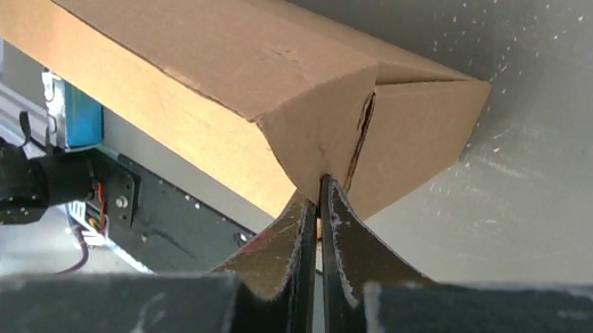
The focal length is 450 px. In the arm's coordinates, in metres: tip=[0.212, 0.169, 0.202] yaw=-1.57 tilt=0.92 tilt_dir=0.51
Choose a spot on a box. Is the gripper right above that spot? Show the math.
Box: pixel (275, 97)
Where the gripper would land: (375, 168)
Gap right in the picture: about 0.001 m
Gap up in the picture: about 0.030 m
Picture right, in the arm's axes = (cos(yaw), sin(yaw)) = (cos(-1.57), sin(-1.57)) = (0.001, -1.000)
Picture up, in the arm's axes = (-sin(yaw), cos(yaw)) = (1.000, 0.001)
Move = gap right * picture right + gap up * picture up = 0.001 * (0.001, -1.000) + 0.030 * (1.000, 0.001) = (0.030, -0.001) m
Goal = tip + move = (0.212, 0.169) + (0.030, -0.001) = (0.242, 0.168) m
Distance to move = sqrt(0.030^2 + (-0.001)^2) = 0.030 m
Lined up (within 0.02 m)? 0.030 >= 0.02, so no
